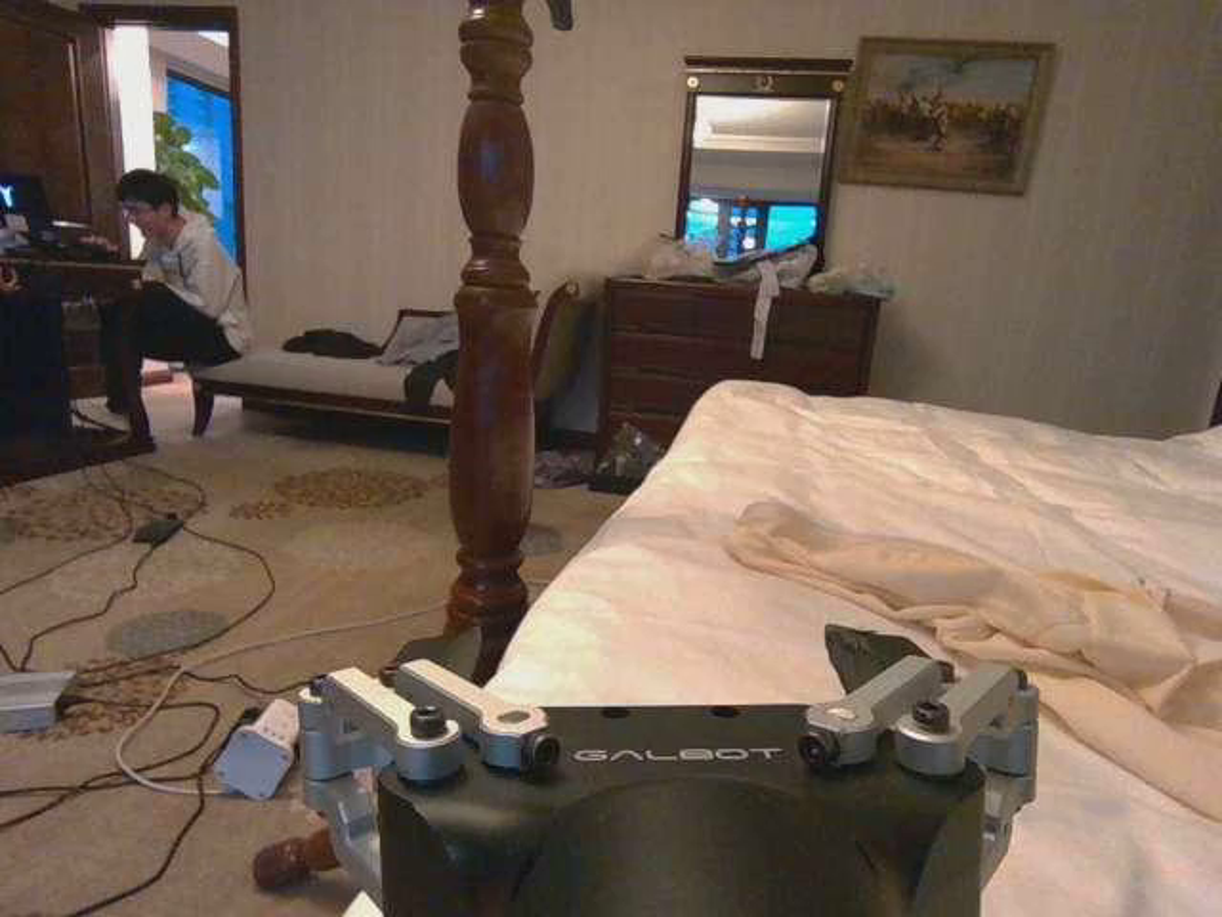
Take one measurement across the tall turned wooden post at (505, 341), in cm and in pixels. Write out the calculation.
True span ≈ 7.2 cm
Edge pixels: (462, 341), (529, 342)
Apparent span = √((529 − 462)² + (342 − 341)²) = 67 px
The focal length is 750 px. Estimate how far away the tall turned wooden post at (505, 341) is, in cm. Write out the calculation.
Depth = focal length × true span ÷ apparent span = 750 × 7.2 ÷ 67 = 80.6 cm
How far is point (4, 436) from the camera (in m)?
2.978
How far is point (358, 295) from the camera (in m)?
4.117
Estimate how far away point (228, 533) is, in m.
2.374
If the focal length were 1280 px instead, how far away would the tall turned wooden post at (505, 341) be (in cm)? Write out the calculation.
Depth = focal length × true span ÷ apparent span = 1280 × 7.2 ÷ 67 = 137.6 cm
